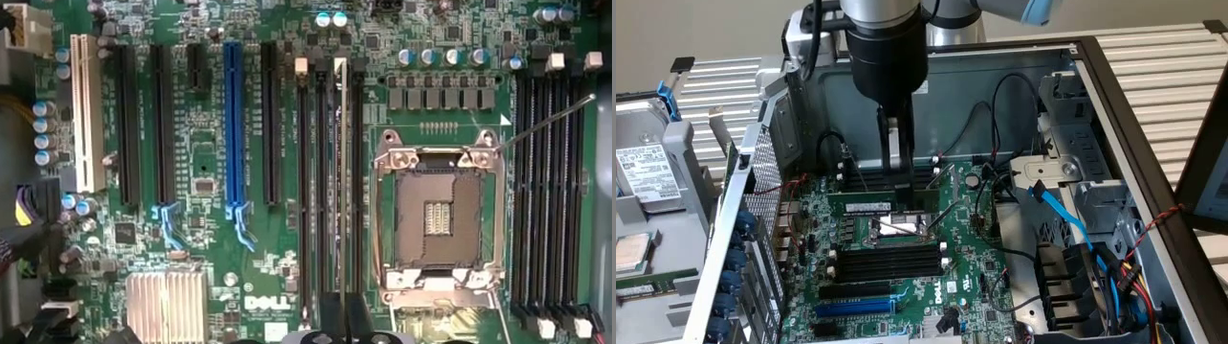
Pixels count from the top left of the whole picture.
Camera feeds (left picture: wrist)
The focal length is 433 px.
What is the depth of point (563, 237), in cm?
25.2
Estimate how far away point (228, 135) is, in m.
0.241
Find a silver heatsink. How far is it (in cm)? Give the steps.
Position in the image: (168, 304)
Edges: (127, 312), (206, 306)
Size in the image = sqrt((206 - 127)^2 + (312 - 306)^2) = 79 px
Actual size ≈ 4.6 cm
Depth = focal length * actual size / size in the image = 433 * 4.6 / 79 = 25.2 cm
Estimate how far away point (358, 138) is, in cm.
24.4
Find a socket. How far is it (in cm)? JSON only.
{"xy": [438, 212], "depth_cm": 25.1}
